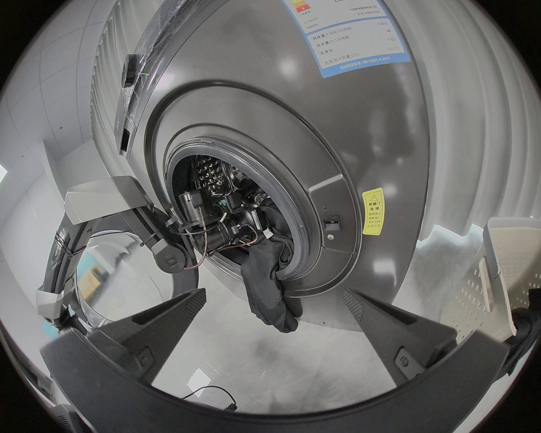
Seen from the camera, the spot at 290,82 lies at a depth of 0.086 meters.
The scene depth at the spot at 350,272 is 0.190 meters.
The camera sees the spot at 193,229 at a depth of 0.244 meters.
Of the pair the spot at 230,136 and the spot at 340,132, the one farther out is the spot at 230,136.
The estimated depth of the spot at 243,267 from the camera is 0.350 meters.
